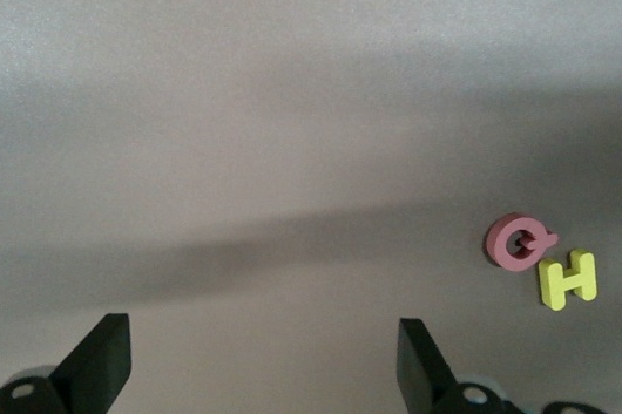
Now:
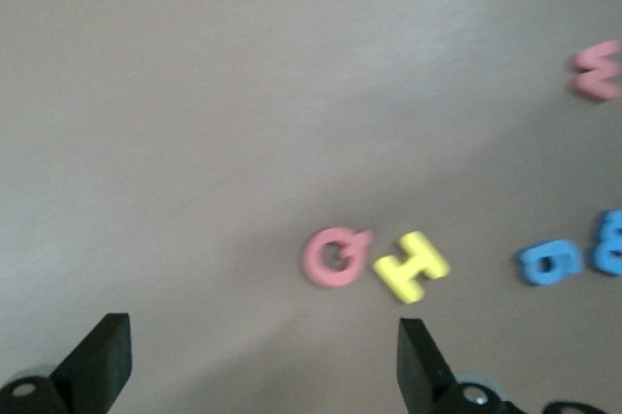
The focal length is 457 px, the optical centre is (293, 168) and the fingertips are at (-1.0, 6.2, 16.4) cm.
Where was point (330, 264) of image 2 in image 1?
[508, 247]
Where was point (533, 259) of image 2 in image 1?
out of view
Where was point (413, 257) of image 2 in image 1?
[577, 274]
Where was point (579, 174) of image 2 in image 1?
out of view
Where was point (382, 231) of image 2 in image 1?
[564, 239]
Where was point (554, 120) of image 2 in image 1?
out of view
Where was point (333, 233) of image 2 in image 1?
[528, 224]
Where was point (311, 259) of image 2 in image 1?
[500, 237]
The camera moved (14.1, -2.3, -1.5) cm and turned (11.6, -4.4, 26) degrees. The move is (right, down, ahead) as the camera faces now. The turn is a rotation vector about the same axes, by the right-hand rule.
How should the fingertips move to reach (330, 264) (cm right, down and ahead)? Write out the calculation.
Same point in image 1: (508, 247)
Lens distortion: small
Corrected for the turn = (508, 247) rotated by (-11.6, 4.4, -26) degrees = (596, 228)
Disparity in x = 596 - 330 = 266 px
Pixels from centre = 596 - 293 = 303 px
Depth = (focal length * move right - pixels from centre * move ahead) / disparity = (457 * 14.1 - 303 * (-1.5)) / 266 = (6443.7 - (-454.5)) / 266 = 6898.2 / 266 = 25.9 cm
Right of the camera = (x - centre x) * depth / focal length = (330 - 293) * 25.9 / 457 = 2.1 cm
Down from the camera = (y - centre y) * depth / focal length = (264 - 168) * 25.9 / 457 = 5.4 cm
Offset = (right, down, depth) - fingertips = (2.1, 5.4, 25.9) - (-1.0, 6.2, 16.4) = (3.1, -0.8, 9.5) cm
Between the fingers? no
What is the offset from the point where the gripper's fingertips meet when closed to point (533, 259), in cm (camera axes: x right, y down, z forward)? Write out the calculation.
Same point in image 1: out of view, so can't triangulate
Depth by eye ~ 26.3 cm
Right of the camera ~ 14.0 cm
Down from the camera ~ 5.3 cm
Offset = (right, down, depth) - fingertips = (14.0, 5.3, 26.3) - (-1.0, 6.2, 16.4) = (15.0, -0.9, 9.9) cm
Between the fingers? no
